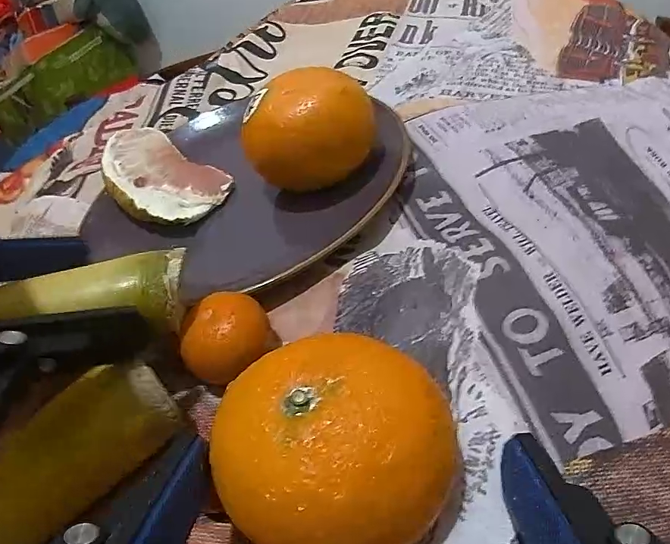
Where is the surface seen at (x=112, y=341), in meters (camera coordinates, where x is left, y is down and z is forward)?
(0.070, 0.020, 0.135)

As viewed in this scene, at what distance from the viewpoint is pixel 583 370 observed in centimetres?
13.5

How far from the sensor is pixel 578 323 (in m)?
0.147

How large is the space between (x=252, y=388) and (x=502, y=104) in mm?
236

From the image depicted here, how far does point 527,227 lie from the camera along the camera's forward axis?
0.185 meters

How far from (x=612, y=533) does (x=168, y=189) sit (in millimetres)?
252

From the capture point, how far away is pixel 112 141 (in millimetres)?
283

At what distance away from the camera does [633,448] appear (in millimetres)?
115

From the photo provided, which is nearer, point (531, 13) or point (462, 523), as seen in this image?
point (462, 523)

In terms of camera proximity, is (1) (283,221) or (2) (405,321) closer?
(2) (405,321)

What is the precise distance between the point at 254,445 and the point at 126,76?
71.99 inches

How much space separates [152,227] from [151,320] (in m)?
0.124

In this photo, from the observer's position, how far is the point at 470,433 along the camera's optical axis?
0.127 metres

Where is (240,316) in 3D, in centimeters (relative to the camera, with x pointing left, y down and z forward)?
(3.2, 1.5, 15.6)

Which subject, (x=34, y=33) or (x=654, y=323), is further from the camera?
(x=34, y=33)

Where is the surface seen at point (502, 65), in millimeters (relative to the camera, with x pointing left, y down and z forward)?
(-127, -163, 323)

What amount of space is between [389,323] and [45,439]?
12.4 cm

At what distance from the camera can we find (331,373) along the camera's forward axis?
0.107 m

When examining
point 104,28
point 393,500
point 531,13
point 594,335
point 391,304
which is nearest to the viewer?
point 393,500

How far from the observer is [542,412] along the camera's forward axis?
0.413ft

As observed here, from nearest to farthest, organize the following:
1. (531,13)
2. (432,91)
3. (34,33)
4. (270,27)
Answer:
(432,91)
(531,13)
(270,27)
(34,33)

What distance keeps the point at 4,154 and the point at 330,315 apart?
1.194 m

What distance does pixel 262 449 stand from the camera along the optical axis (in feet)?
0.313
